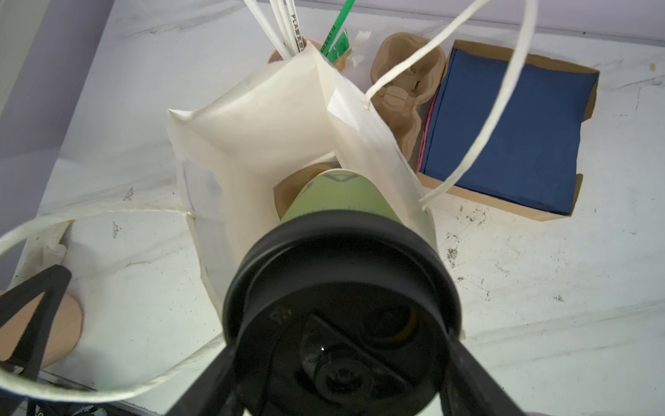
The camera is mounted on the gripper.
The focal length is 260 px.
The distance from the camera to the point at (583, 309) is 36 centimeters.
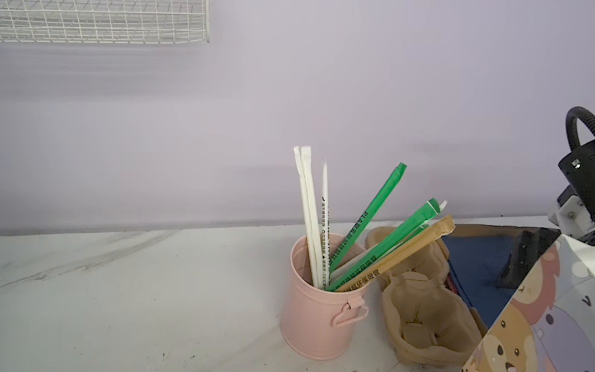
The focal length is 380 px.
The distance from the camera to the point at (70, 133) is 52 centimeters.
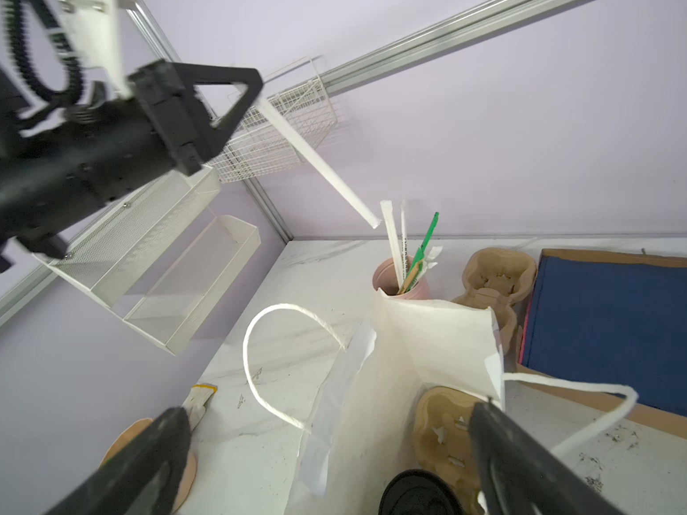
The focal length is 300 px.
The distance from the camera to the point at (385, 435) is 39 centimeters.
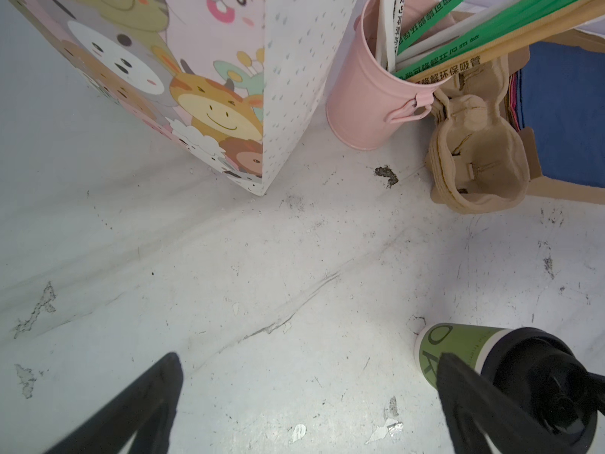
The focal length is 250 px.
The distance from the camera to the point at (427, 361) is 26 centimeters.
